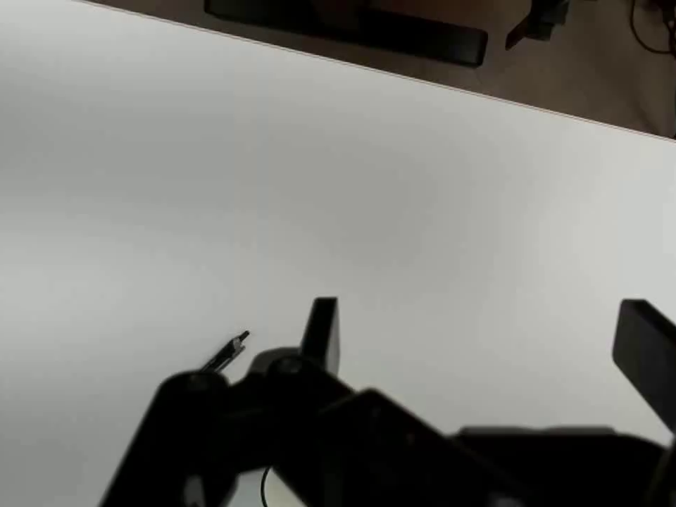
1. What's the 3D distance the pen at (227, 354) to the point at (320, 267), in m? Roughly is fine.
0.12 m.
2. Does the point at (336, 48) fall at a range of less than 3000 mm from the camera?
Yes.
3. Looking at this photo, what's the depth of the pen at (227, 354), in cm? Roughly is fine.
51 cm.
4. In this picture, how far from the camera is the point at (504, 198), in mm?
453 mm.
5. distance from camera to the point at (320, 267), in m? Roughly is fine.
0.48 m.
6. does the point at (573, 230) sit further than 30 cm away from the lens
Yes.
